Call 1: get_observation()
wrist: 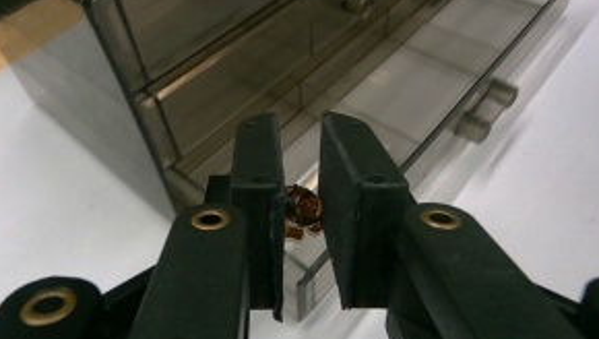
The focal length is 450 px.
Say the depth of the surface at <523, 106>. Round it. 22cm
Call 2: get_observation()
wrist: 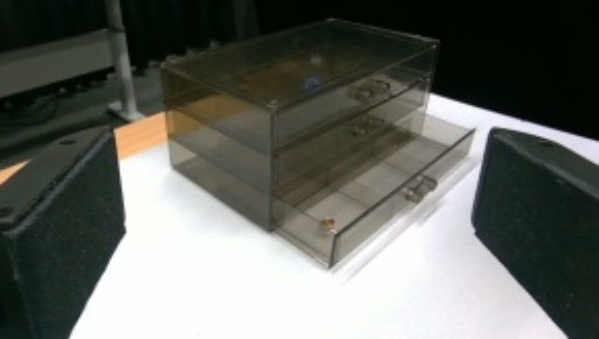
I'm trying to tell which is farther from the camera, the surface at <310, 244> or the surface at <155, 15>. the surface at <155, 15>
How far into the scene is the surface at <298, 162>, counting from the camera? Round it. 34cm
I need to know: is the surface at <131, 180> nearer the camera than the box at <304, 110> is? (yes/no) no
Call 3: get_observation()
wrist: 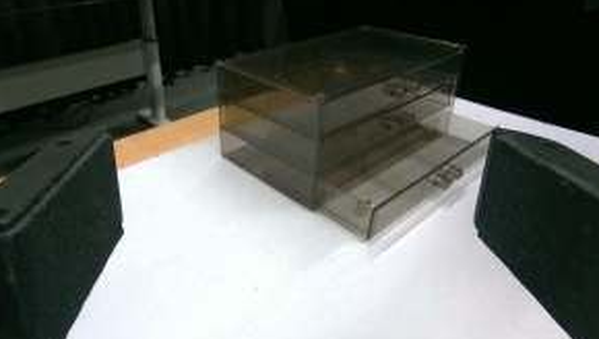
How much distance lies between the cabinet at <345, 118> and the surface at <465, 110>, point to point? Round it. 30cm
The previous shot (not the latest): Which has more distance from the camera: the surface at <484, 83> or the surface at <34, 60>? the surface at <34, 60>
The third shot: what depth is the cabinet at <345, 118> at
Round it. 39cm
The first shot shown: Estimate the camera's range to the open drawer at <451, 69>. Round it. 23cm
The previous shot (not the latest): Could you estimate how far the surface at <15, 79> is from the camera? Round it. 156cm
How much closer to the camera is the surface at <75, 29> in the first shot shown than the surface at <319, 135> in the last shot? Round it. 25cm
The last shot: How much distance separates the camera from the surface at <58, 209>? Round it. 7cm
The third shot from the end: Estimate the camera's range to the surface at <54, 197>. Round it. 20cm
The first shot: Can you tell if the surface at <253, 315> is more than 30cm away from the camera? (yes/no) no
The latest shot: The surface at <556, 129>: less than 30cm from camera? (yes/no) no
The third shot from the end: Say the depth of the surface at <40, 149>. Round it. 22cm
